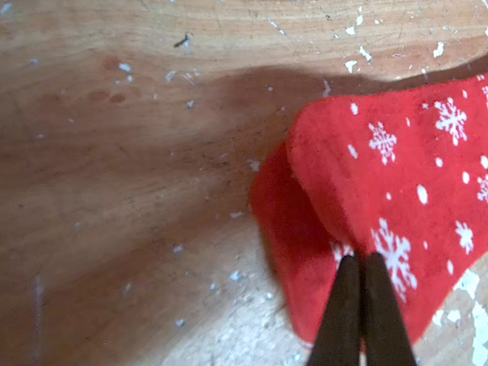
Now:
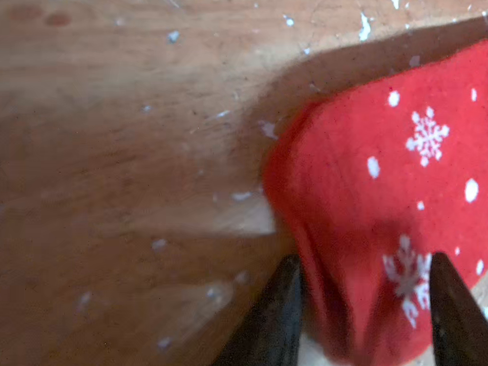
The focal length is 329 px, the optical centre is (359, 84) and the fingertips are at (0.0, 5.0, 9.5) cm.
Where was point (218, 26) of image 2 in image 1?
[220, 95]
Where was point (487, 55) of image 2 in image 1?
[414, 98]
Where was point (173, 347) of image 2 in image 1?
[185, 326]
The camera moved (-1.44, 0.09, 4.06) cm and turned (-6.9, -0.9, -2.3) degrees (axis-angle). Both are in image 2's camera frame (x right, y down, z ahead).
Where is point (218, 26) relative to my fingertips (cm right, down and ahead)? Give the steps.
In image 1: (220, 95)
Lens distortion: small, but non-square pixels can throw off triangulation
Estimated depth: about 8.7 cm
Right of the camera = (x - centre x) * depth / focal length = (218 - 359) * 8.7 / 329 = -3.7 cm
Down from the camera = (y - centre y) * depth / focal length = (26 - 84) * 8.7 / 329 = -1.5 cm
Offset = (right, down, depth) - fingertips = (-3.7, -1.5, 8.7) - (0.0, 5.0, 9.5) = (-3.7, -6.5, -0.8) cm
If I closed now, would that point be between the fingertips? no
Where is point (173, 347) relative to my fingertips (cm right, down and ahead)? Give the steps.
In image 1: (185, 326)
Lens distortion: small
Corrected for the turn = (185, 326) rotated by (6.9, 0.9, 2.3) degrees = (196, 262)
Parallax in y = 262 - 347 = -85 px
Pixels from centre = 262 - 84 = 178 px
Depth = (focal length * move down - pixels from centre * move ahead) / parallax = (329 * 0.09 - 178 * 4.06) / (-85) = (29.61 - 722.68) / (-85) = -693.07 / (-85) = 8.2 cm
Right of the camera: about -4.6 cm
Down from the camera: about 6.1 cm
Offset = (right, down, depth) - fingertips = (-4.6, 6.1, 8.2) - (0.0, 5.0, 9.5) = (-4.6, 1.1, -1.3) cm
If I closed now, would that point be between the fingertips? maybe
